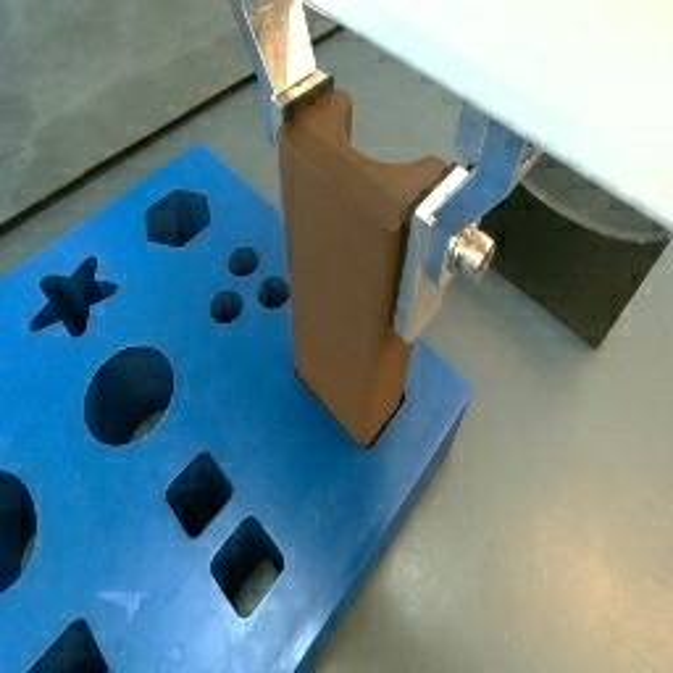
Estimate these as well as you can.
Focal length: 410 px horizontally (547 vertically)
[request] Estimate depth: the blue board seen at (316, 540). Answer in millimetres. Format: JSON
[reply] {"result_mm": 168}
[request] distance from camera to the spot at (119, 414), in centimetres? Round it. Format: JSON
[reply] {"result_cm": 23}
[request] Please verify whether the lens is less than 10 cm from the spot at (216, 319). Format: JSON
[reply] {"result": false}
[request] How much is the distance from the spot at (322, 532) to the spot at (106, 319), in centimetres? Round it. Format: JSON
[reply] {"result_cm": 14}
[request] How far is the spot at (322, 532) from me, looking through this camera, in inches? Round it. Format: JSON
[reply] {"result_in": 7}
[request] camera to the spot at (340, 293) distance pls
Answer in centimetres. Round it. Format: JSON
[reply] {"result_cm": 14}
